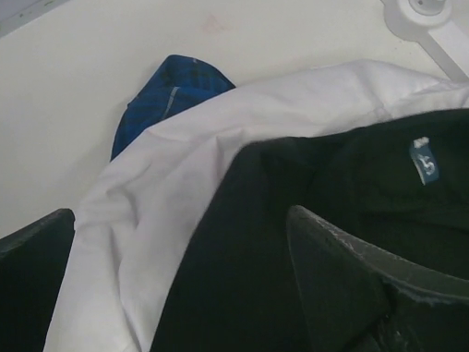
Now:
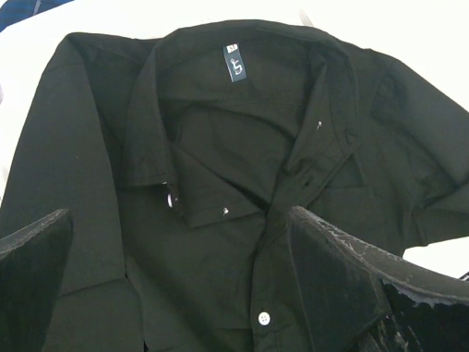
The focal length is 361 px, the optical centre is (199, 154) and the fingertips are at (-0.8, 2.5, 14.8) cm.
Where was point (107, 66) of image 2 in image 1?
[283, 176]
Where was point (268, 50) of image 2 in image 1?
[465, 143]
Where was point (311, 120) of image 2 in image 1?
out of view
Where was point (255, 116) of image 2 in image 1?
[461, 229]
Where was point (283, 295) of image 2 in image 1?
out of view
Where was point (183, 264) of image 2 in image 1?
out of view
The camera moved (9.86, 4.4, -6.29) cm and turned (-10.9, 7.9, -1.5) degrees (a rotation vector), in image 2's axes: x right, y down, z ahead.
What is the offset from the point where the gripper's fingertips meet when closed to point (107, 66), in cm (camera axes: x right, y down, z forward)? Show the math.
Same point in image 1: (283, 176)
Lens distortion: small
Corrected for the turn = (283, 176) rotated by (10.9, -7.9, 1.5) degrees = (232, 109)
Shift in x = 232 − 107 = 125 px
Pixels from centre = 232 − 199 = 33 px
Depth = (focal length × move right − pixels from centre × move ahead) ÷ shift = (361 × 9.86 − 33 × (-6.29)) ÷ 125 = (3559.46 − (-207.57)) ÷ 125 = 3767.03 ÷ 125 = 30.1 cm
Right of the camera = (x − centre x) × depth ÷ focal length = (107 − 199) × 30.1 ÷ 361 = -7.7 cm
Down from the camera = (y − centre y) × depth ÷ focal length = (66 − 154) × 30.1 ÷ 361 = -7.3 cm
Offset = (right, down, depth) − fingertips = (-7.7, -7.3, 30.1) − (-0.8, 2.5, 14.8) = (-6.9, -9.8, 15.3) cm
Between the fingers? no
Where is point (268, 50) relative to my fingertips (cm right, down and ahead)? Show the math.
Same point in image 1: (465, 143)
Lens distortion: small
Corrected for the turn = (465, 143) rotated by (10.9, -7.9, 1.5) degrees = (400, 83)
Shift in x = 400 − 268 = 132 px
Pixels from centre = 400 − 199 = 201 px
Depth = (focal length × move right − pixels from centre × move ahead) ÷ shift = (361 × 9.86 − 201 × (-6.29)) ÷ 132 = (3559.46 − (-1264.29)) ÷ 132 = 4823.75 ÷ 132 = 36.5 cm
Right of the camera = (x − centre x) × depth ÷ focal length = (268 − 199) × 36.5 ÷ 361 = 7.0 cm
Down from the camera = (y − centre y) × depth ÷ focal length = (50 − 154) × 36.5 ÷ 361 = -10.5 cm
Offset = (right, down, depth) − fingertips = (7.0, -10.5, 36.5) − (-0.8, 2.5, 14.8) = (7.8, -13.0, 21.7) cm
Between the fingers? no
